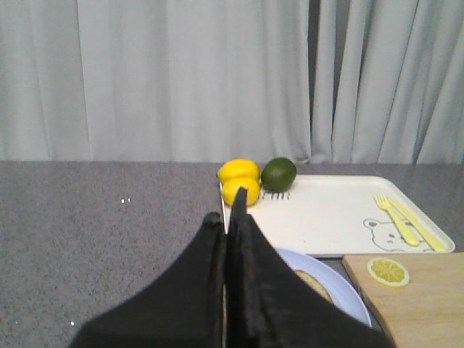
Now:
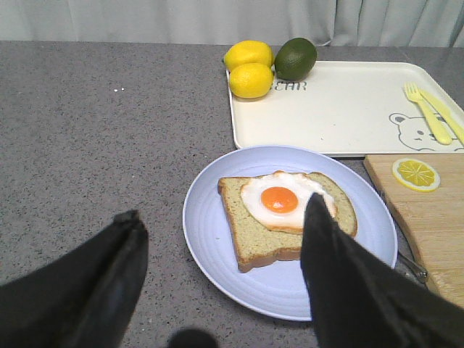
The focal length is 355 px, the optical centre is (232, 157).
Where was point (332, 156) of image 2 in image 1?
[314, 256]
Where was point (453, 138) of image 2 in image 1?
[421, 240]
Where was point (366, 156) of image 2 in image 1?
[344, 256]
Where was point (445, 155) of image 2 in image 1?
[414, 255]
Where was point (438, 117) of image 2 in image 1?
[406, 222]
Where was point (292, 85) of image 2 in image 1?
[277, 194]
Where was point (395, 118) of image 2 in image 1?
[368, 223]
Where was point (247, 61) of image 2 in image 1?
[237, 175]
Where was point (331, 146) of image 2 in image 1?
[313, 247]
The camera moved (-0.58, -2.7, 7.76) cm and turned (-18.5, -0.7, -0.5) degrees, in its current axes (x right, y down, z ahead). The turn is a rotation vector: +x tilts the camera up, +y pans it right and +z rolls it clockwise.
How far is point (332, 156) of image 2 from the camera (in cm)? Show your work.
Match in image 1: (314, 256)
Lens distortion: small
Without the rotation = (314, 256) rotated by (18.5, 0.7, 0.5) degrees = (315, 140)
Parallax in x = 315 - 332 = -17 px
Pixels from centre = 315 - 232 = 83 px
Depth = (focal length * move right - pixels from centre * move ahead) / parallax = (355 * (-0.58) - 83 * 7.76) / (-17) = (-205.9 - 644.08) / (-17) = -849.98 / (-17) = 50.0 cm
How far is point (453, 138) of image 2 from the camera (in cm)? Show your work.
Match in image 1: (421, 240)
Lens distortion: small
Without the rotation = (421, 240) rotated by (18.5, 0.7, 0.5) degrees = (422, 126)
Parallax in x = 422 - 453 = -31 px
Pixels from centre = 422 - 232 = 190 px
Depth = (focal length * move right - pixels from centre * move ahead) / parallax = (355 * (-0.58) - 190 * 7.76) / (-31) = (-205.9 - 1474.4) / (-31) = -1680.3 / (-31) = 54.2 cm
